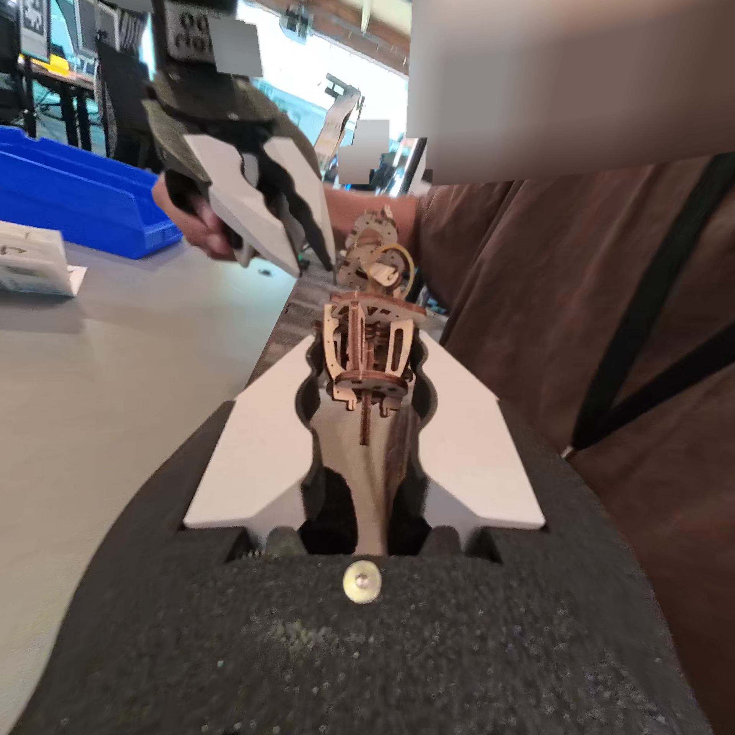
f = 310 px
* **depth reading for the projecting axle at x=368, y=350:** 12.4 centimetres
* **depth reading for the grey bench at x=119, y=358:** 31.7 centimetres
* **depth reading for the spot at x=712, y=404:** 13.9 centimetres
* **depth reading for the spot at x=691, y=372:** 14.9 centimetres
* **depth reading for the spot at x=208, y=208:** 19.0 centimetres
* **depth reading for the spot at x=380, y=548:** 29.1 centimetres
